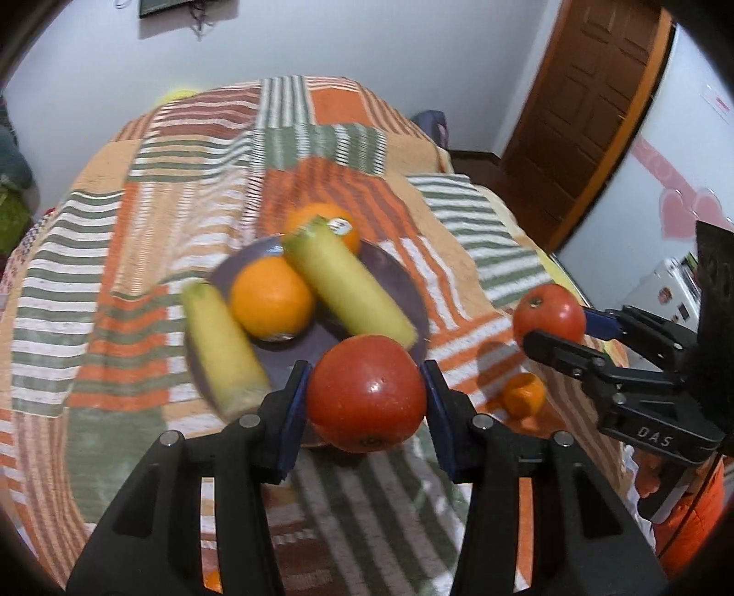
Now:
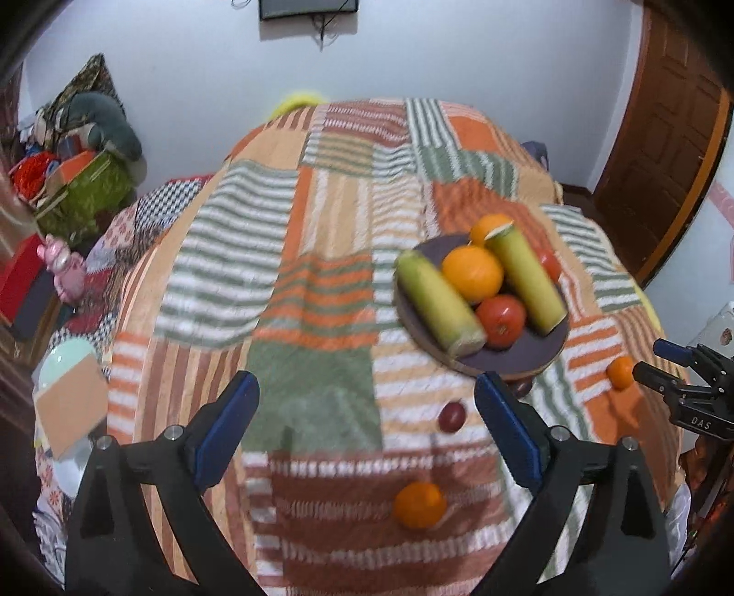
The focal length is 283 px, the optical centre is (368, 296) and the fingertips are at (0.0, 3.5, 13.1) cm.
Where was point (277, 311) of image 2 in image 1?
[84, 371]
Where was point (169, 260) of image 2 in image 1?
[11, 322]
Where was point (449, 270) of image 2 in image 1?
[235, 299]
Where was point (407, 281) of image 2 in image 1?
[188, 321]
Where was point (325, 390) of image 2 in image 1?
[123, 462]
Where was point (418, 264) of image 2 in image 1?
[198, 297]
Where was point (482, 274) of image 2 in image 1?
[272, 299]
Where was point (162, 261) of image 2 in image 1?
[7, 325]
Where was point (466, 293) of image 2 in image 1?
[253, 329]
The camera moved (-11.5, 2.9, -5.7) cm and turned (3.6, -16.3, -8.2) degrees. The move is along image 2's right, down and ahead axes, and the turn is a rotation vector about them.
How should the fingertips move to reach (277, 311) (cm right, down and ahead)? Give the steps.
Match in image 1: (84, 371)
Lens distortion: too large to triangulate
Estimated depth ≈ 25.5 cm
Right of the camera ≈ -8.5 cm
Down from the camera ≈ 1.5 cm
Offset = (right, down, depth) - fingertips = (-8.5, 1.5, 25.5) - (0.0, 3.5, 13.1) = (-8.5, -2.0, 12.4) cm
If I closed now, would that point be between the fingertips? no
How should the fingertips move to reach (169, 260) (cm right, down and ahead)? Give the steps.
Match in image 1: (11, 322)
Lens distortion: too large to triangulate
Estimated depth ≈ 25.5 cm
Right of the camera ≈ -22.0 cm
Down from the camera ≈ -4.0 cm
Offset = (right, down, depth) - fingertips = (-22.0, -4.0, 25.5) - (0.0, 3.5, 13.1) = (-22.0, -7.5, 12.4) cm
If I closed now, would that point be between the fingertips? no
